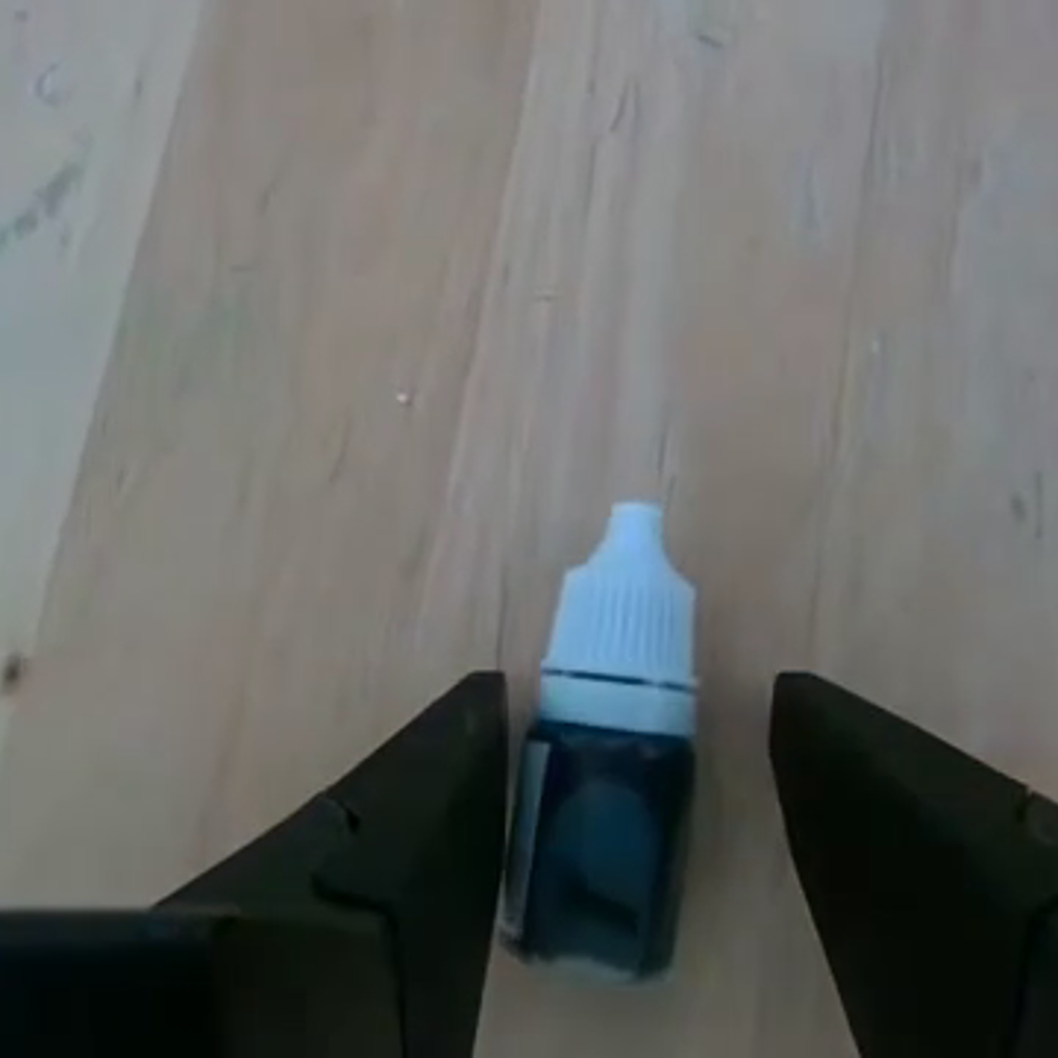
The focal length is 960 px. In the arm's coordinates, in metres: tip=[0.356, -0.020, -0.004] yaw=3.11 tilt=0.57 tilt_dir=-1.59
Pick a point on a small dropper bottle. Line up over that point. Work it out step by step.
Small dropper bottle: at (601, 809)
Where the gripper would land: (636, 705)
Error right in the image ≈ -0.005 m
Error up in the image ≈ -0.011 m
Image right, in the arm's axes = (cos(yaw), sin(yaw)) = (cos(3.11), sin(3.11)) = (-1.000, 0.032)
Image up, in the arm's axes = (-sin(yaw), cos(yaw)) = (-0.032, -1.000)
Move = error right × image right + error up × image up = -0.005 × (-1.000, 0.032) + (-0.011) × (-0.032, -1.000) = (0.005, 0.011) m
Target = tip + move = (0.356, -0.020) + (0.005, 0.011) = (0.361, -0.009) m
Distance to move = √(0.005² + 0.011²) = 0.012 m
Lined up before the move (within 0.02 m)? 0.012 < 0.02, so yes
